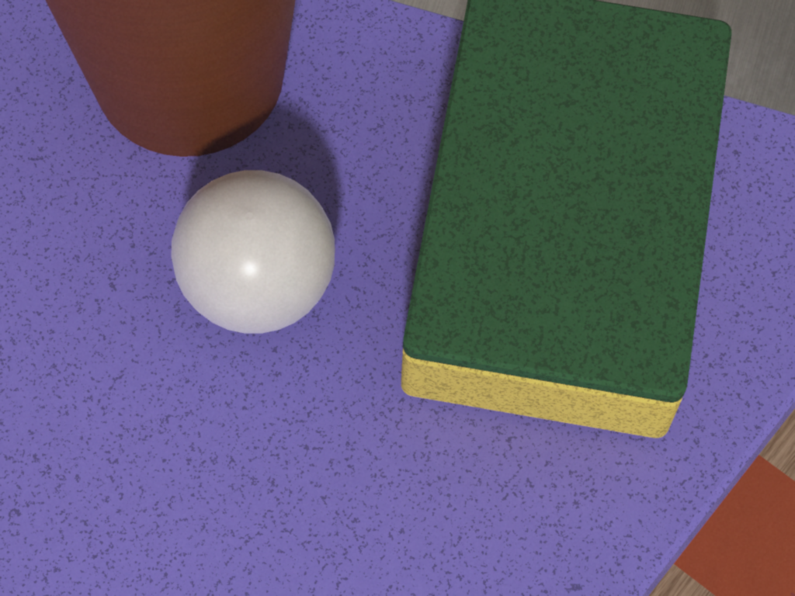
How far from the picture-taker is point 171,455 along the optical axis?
508 millimetres

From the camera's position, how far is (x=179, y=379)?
51.7cm

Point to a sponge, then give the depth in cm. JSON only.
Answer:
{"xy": [569, 213], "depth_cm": 50.0}

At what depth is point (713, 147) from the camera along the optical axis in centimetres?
50.8

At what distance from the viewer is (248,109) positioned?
527mm

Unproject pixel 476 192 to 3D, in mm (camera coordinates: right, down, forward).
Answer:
(20, -27, 502)

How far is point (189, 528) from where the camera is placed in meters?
0.501

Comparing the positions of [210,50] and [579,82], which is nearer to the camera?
[210,50]

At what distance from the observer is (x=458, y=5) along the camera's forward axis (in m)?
0.563

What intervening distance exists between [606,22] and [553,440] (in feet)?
0.371

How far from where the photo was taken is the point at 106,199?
1.763ft

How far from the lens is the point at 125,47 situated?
1.557ft

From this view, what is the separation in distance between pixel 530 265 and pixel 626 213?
29 millimetres

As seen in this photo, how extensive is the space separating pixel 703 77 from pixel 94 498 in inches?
7.67

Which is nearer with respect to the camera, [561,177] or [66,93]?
[561,177]

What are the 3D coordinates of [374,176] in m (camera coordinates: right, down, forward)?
(-0.006, -0.034, 0.542)

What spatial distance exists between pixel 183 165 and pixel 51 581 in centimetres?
12.2

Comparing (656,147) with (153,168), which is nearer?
(656,147)
